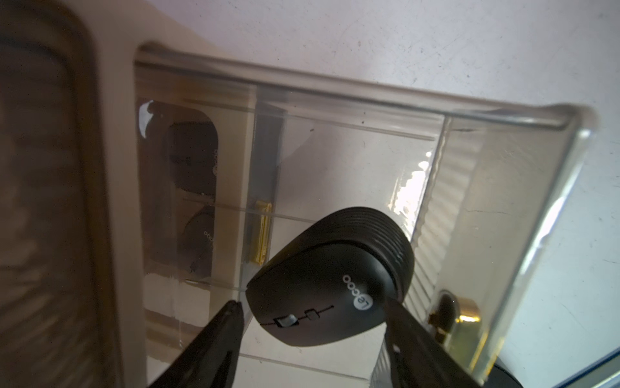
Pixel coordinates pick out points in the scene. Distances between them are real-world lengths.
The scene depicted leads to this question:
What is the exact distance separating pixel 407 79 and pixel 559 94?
0.116m

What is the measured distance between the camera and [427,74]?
18.1cm

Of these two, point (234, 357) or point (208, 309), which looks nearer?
point (234, 357)

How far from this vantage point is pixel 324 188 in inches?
8.42

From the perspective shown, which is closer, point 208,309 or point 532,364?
point 208,309

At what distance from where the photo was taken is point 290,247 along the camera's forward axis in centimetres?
11.3

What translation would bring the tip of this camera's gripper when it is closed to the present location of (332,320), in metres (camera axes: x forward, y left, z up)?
(0.014, -0.011, -0.010)

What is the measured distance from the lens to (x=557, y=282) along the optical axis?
7.96 inches

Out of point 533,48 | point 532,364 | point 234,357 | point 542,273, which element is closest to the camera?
point 234,357

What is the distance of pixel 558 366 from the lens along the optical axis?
0.726 feet

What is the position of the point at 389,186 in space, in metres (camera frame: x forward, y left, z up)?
(0.206, -0.075, 0.004)

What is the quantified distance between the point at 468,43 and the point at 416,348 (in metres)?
0.209

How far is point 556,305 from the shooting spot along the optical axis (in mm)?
208

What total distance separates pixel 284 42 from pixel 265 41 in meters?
0.017

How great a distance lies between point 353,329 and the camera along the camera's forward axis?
4.27 inches

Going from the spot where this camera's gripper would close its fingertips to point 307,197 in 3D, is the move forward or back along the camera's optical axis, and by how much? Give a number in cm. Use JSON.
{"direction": "forward", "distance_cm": 12.2}

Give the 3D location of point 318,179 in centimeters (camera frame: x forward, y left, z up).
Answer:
(21.2, -0.7, 1.0)

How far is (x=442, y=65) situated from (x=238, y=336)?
8.91 inches

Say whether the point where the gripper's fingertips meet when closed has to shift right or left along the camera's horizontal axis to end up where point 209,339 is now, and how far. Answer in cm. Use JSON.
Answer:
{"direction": "left", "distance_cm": 3.4}

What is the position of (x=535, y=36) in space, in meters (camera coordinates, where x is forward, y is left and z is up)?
(0.165, -0.171, 0.110)

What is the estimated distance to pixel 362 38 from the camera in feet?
0.599

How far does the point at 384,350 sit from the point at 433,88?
260mm

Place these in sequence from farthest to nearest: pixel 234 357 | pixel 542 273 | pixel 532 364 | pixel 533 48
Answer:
pixel 532 364 > pixel 542 273 > pixel 533 48 > pixel 234 357

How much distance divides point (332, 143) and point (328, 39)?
0.269 feet

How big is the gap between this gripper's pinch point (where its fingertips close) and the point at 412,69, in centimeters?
19.0

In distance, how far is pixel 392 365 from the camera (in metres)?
0.088

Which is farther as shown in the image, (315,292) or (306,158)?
(306,158)
